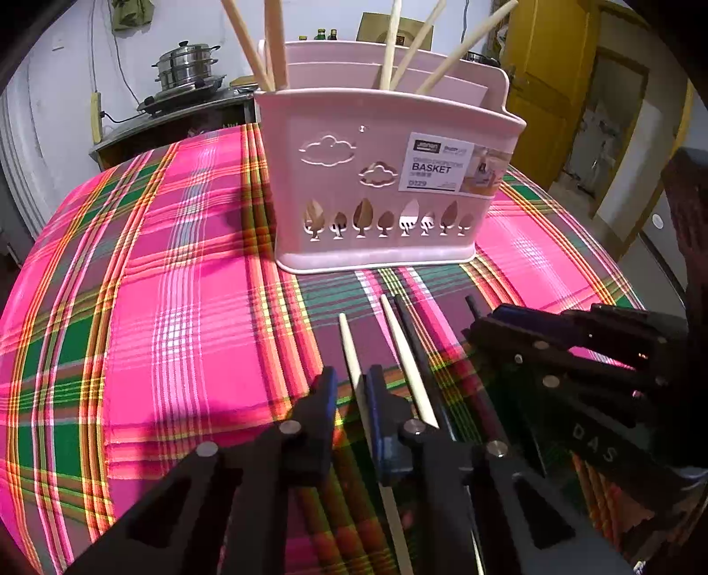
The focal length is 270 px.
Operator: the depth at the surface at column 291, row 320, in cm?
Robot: About 14.4 cm.
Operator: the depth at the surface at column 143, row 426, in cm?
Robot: About 9.8 cm.
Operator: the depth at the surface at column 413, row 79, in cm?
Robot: About 11.6 cm.
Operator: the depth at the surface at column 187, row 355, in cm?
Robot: About 12.6 cm.
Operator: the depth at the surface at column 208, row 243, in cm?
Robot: About 17.9 cm.
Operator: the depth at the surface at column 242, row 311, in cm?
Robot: About 14.6 cm.
